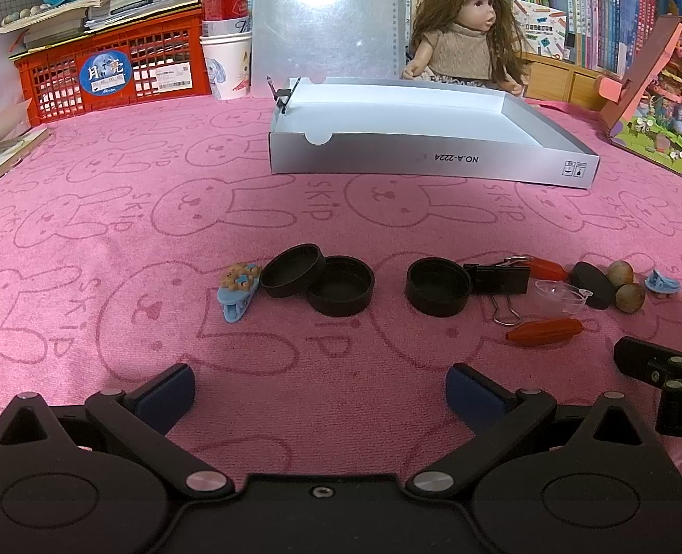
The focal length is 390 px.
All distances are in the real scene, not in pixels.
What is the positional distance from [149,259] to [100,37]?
50.3cm

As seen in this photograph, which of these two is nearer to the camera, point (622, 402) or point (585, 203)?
point (622, 402)

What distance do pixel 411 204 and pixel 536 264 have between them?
0.324ft

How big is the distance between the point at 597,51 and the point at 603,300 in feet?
2.193

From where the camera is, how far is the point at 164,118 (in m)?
0.431

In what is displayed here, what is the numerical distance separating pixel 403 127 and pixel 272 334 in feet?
0.968

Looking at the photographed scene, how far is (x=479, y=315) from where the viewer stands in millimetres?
186

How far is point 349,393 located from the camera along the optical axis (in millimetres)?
151

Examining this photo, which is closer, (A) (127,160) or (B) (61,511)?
(B) (61,511)

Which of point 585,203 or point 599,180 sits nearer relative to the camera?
point 585,203

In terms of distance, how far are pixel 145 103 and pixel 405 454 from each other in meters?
0.610

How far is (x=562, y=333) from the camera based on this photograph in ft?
0.551

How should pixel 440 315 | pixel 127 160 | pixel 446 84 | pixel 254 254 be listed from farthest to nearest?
pixel 446 84
pixel 127 160
pixel 254 254
pixel 440 315

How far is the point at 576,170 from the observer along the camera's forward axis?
295 mm

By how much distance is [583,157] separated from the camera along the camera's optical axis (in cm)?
28.7

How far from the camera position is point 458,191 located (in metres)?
0.281

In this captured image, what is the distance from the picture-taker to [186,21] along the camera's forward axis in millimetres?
449

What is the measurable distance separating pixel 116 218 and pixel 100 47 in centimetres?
44.7

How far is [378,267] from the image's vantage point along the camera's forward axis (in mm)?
210

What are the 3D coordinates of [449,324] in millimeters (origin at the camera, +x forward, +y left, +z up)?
(180, -52, -23)

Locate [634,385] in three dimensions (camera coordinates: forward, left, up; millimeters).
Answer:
(149, -150, -55)

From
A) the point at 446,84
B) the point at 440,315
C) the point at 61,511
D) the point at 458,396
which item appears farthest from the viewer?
the point at 446,84

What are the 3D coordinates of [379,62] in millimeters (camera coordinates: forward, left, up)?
(488, -57, 303)
